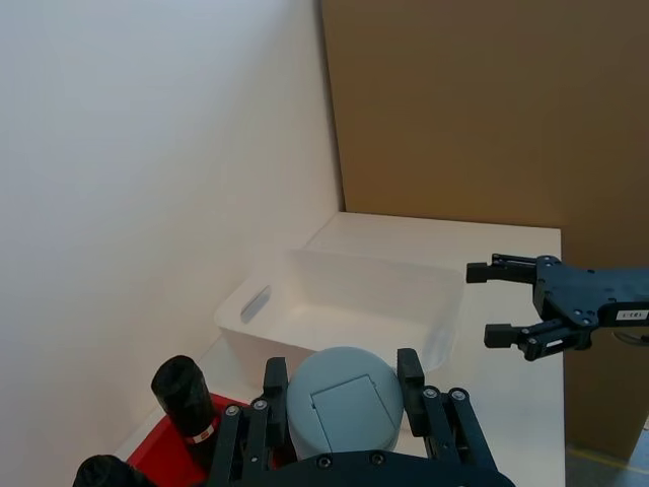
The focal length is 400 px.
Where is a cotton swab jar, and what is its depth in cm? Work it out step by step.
Position in the image: (342, 413)
Opposite edges: (287, 406), (400, 394)
Size in pixels = sqrt((400 - 287)^2 + (406 - 394)^2) = 114 px
True size: about 4.7 cm
Depth = focal length * true size / size in pixels = 400 * 4.7 / 114 = 16.5 cm
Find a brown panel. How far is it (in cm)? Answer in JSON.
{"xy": [488, 111], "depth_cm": 78.0}
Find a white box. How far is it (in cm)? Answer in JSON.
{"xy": [336, 304], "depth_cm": 65.6}
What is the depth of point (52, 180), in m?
0.400
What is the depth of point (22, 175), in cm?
37.6
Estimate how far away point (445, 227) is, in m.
0.894
